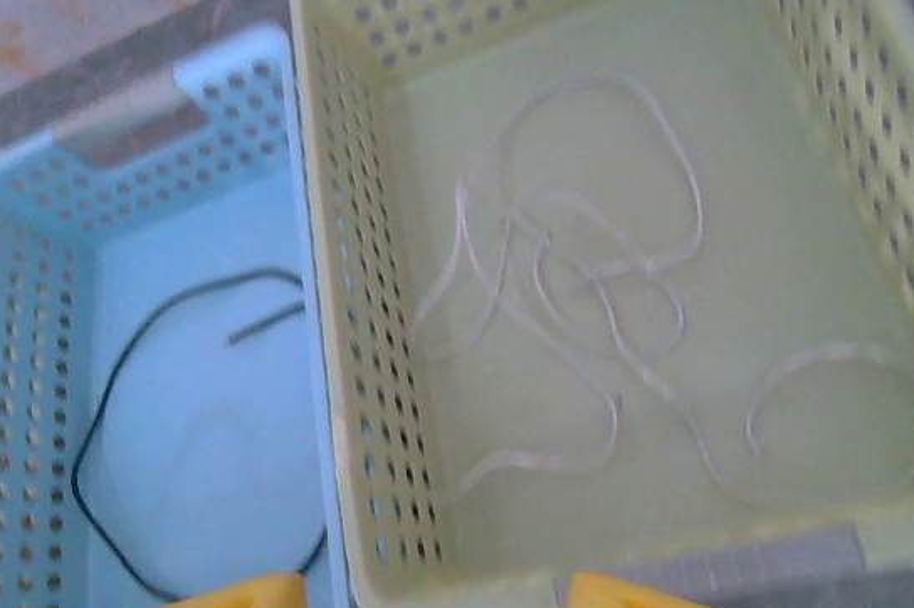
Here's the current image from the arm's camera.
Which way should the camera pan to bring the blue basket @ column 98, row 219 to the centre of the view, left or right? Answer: left
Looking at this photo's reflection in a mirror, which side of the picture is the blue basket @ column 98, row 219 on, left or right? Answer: right
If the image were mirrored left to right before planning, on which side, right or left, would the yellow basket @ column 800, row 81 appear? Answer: left
